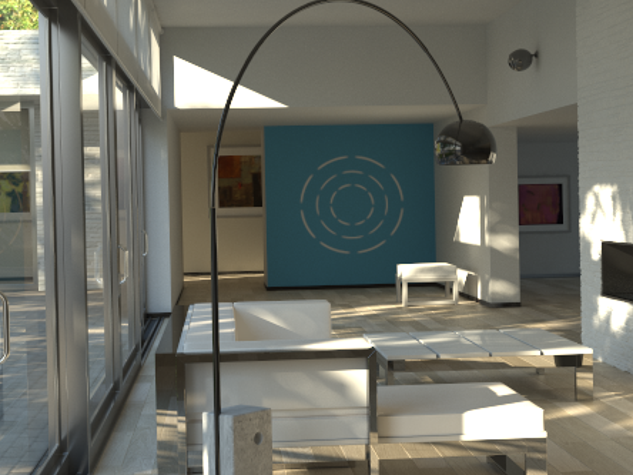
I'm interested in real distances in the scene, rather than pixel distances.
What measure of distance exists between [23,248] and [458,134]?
195 cm

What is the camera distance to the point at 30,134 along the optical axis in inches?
199

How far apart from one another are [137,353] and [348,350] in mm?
4783

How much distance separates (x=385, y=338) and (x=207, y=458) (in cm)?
380

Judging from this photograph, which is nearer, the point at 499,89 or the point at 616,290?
the point at 616,290

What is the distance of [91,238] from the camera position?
6.49 m

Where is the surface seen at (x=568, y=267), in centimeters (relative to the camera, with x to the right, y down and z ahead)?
(365, 43, 1831)

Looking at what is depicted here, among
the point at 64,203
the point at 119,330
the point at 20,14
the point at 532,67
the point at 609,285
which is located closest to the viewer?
the point at 20,14

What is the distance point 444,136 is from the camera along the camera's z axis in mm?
5594

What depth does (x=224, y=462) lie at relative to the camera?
4.47m

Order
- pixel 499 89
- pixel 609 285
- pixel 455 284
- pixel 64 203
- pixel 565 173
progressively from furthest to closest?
pixel 565 173, pixel 455 284, pixel 499 89, pixel 609 285, pixel 64 203

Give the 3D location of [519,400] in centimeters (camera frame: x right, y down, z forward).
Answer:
(85, 68, 528)

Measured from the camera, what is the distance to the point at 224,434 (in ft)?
14.6

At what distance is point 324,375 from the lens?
498cm

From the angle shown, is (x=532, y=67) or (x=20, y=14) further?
(x=532, y=67)

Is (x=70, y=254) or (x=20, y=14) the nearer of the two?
(x=20, y=14)

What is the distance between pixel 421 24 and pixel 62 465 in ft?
29.2

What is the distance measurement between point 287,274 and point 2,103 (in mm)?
12569

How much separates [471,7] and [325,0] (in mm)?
7635

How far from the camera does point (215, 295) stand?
4458 mm

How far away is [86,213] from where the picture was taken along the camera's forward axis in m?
6.24

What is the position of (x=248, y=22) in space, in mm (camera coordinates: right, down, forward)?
(-696, -2215, 12974)

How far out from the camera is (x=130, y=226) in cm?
931
